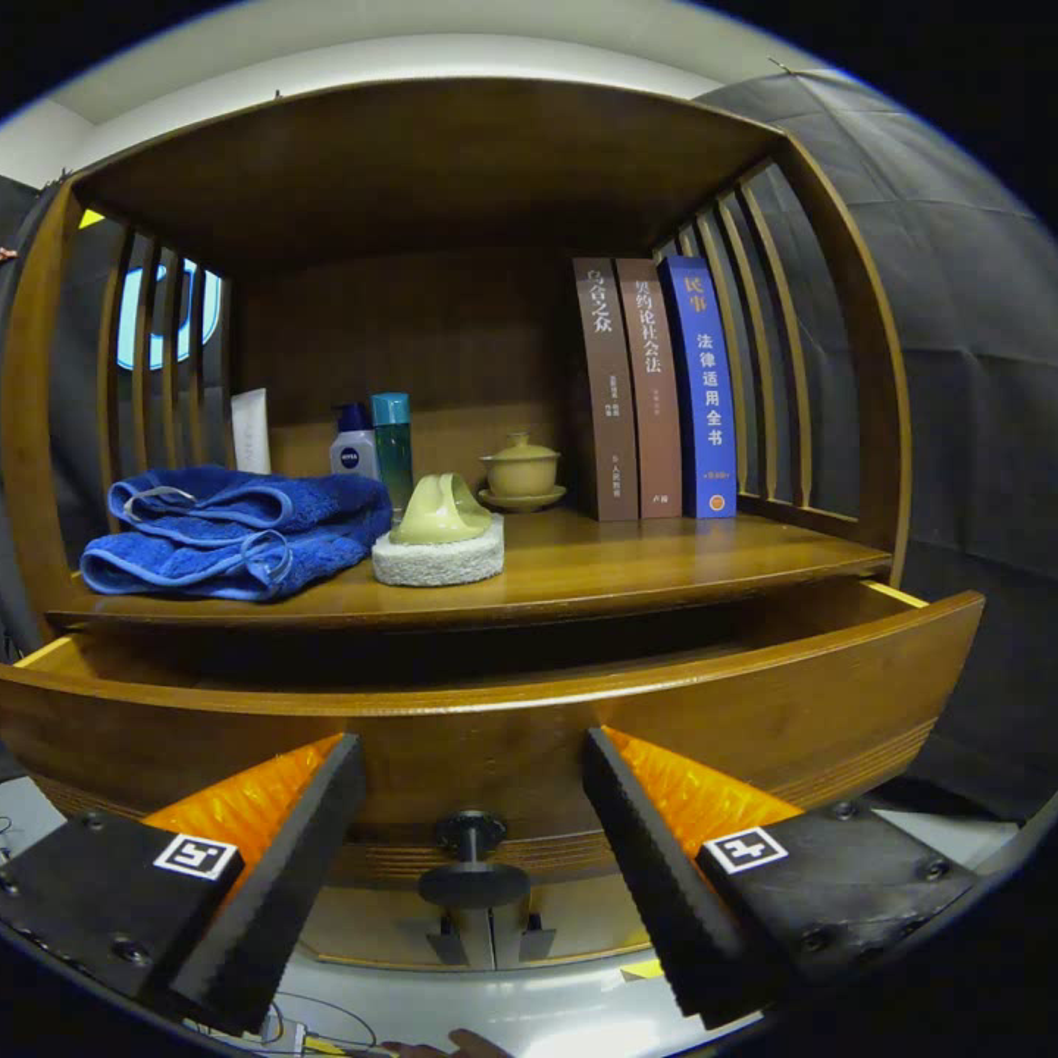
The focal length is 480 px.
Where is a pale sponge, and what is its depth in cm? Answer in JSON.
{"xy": [469, 560], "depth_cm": 24.5}
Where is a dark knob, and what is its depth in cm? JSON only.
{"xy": [469, 883], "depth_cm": 9.5}
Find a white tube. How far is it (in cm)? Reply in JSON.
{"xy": [247, 401], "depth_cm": 44.7}
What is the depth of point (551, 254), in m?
0.475
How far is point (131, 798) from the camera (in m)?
0.138
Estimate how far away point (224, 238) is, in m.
0.345
